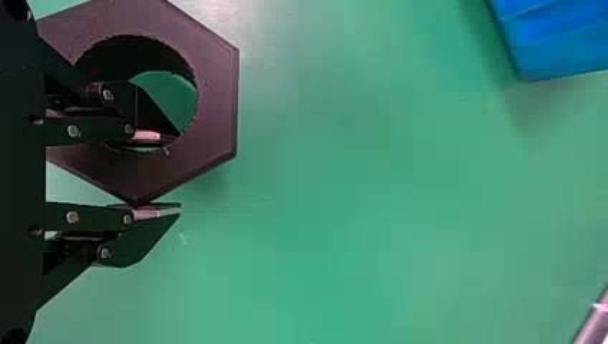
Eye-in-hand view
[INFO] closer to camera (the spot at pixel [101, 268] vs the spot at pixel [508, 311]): the spot at pixel [101, 268]
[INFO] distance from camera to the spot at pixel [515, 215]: 36.2 cm
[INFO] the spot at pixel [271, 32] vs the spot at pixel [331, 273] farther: the spot at pixel [331, 273]
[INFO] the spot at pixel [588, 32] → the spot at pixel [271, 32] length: 27.1 cm
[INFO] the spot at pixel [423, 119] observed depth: 29.6 cm
